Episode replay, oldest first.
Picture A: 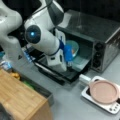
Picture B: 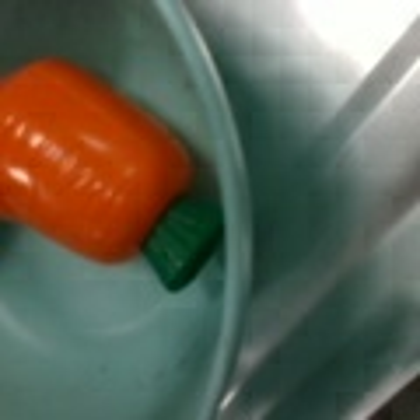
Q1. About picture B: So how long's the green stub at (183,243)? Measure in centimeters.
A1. Approximately 1.8 cm.

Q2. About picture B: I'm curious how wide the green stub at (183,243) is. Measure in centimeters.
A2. Around 1.1 cm, I'd say.

